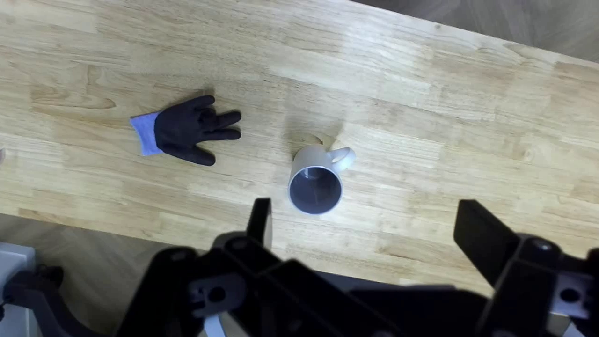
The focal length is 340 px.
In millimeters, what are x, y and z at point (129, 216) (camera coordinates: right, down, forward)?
(-340, 91, 682)

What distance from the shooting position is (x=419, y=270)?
2.404 feet

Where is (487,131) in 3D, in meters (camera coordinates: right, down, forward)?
(0.337, -0.070, 0.623)

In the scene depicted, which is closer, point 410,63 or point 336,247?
point 410,63

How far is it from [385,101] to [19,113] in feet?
2.114

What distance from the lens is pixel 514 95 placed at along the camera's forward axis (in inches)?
23.62

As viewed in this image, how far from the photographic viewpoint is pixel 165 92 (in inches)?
23.41

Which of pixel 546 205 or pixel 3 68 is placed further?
pixel 546 205

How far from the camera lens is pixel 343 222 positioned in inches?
27.13

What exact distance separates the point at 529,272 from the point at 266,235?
0.086m

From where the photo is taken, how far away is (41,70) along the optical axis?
58.0cm

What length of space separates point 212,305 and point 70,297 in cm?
191.3

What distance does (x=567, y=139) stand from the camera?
0.629 meters

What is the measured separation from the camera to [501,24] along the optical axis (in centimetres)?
119.9

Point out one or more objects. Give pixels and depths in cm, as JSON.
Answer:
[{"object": "cup", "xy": [315, 185], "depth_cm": 62.0}]

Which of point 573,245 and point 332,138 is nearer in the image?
point 332,138

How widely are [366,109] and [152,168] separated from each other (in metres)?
0.410

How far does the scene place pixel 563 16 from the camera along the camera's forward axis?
1.186 meters
